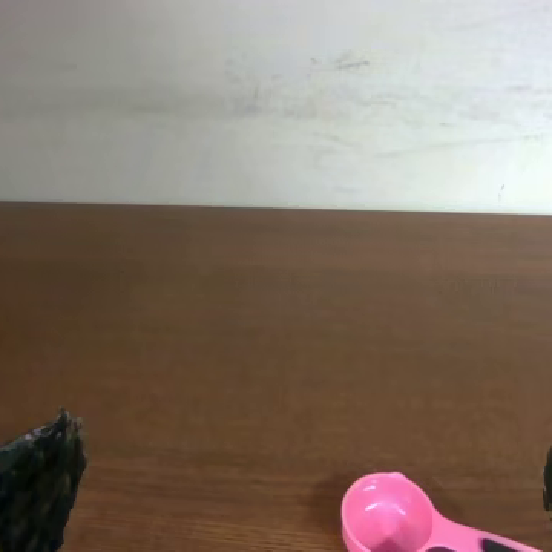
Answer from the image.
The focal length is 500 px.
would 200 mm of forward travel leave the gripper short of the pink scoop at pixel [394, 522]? No.
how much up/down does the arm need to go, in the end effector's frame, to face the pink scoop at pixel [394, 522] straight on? Down: 153 mm.
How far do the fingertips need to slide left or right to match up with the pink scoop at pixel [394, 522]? Right: 38 mm.
